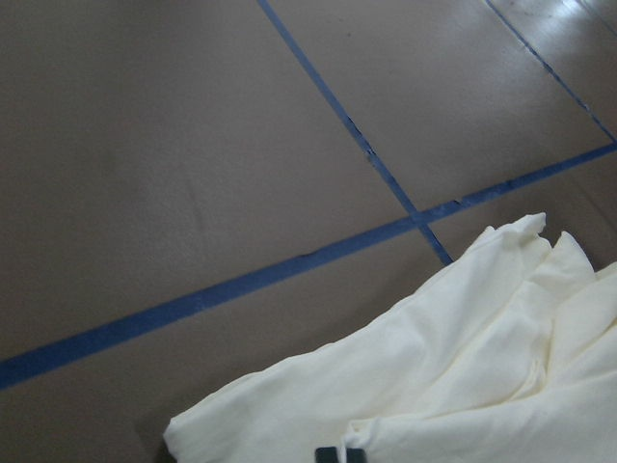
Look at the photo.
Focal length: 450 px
Operator: which is deeper pixel (x=350, y=333) or pixel (x=297, y=418)
A) pixel (x=350, y=333) B) pixel (x=297, y=418)
Robot: A
Operator: How far are pixel (x=297, y=418) and pixel (x=481, y=427) from each other?
A) 9.1 centimeters B) 27.7 centimeters C) 15.9 centimeters
Robot: A
Operator: Q: distance between pixel (x=562, y=358) and pixel (x=18, y=217)?
A) 63.1 centimeters B) 29.5 centimeters C) 134.8 centimeters
Robot: B
Operator: What's the depth of pixel (x=481, y=427) in this frame?
A) 21.7 centimeters B) 42.7 centimeters C) 30.4 centimeters
Robot: A
Operator: Is it pixel (x=562, y=358) or pixel (x=119, y=247) that's closer to the camera?
A) pixel (x=562, y=358) B) pixel (x=119, y=247)
Robot: B
Operator: How long would a straight line from pixel (x=350, y=333) to pixel (x=119, y=247) be?
A) 12.6 centimeters B) 7.3 centimeters
Robot: A
Operator: Are the camera and pixel (x=18, y=217) separated by more than 50 centimeters?
A) Yes B) No
Robot: B
Operator: the depth at pixel (x=116, y=202)?
A) 22.9 centimeters B) 37.1 centimeters C) 60.2 centimeters
Robot: A
